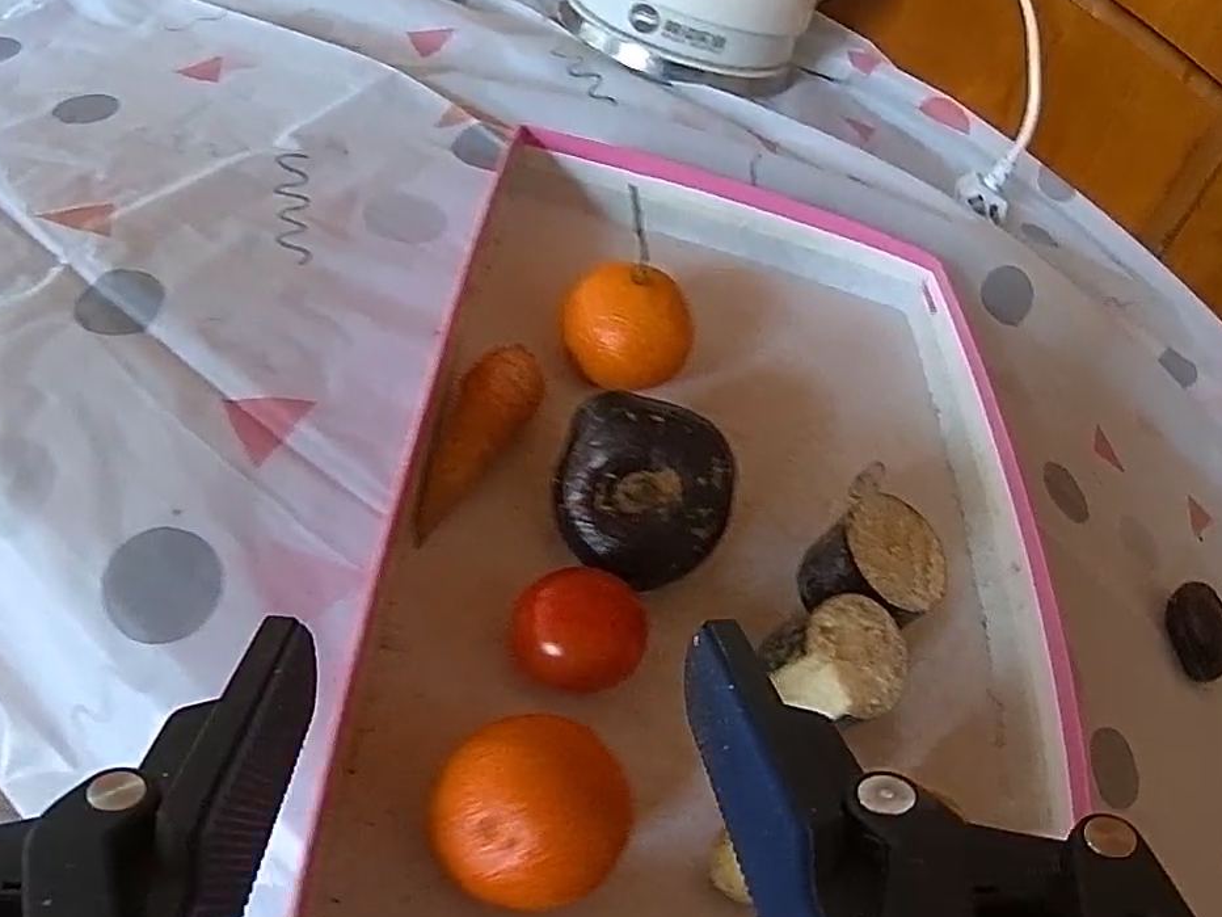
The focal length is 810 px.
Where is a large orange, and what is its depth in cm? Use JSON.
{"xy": [530, 811], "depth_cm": 13.5}
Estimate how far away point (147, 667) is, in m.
0.17
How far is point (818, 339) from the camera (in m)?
0.29
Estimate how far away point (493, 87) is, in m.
0.36
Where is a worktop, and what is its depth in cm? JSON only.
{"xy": [84, 189], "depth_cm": 27.0}
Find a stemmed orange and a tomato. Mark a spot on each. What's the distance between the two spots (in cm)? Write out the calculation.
Stemmed orange: at (627, 323), depth ≈ 23.1 cm
Tomato: at (578, 629), depth ≈ 17.0 cm
Difference in the image plane ≈ 7.6 cm
Depth difference = 23.1 - 17.0 = 6.1 cm
Total distance = sqrt(difference in the image plane^2 + depth difference^2) = sqrt(7.6^2 + 6.1^2) = 9.7 cm
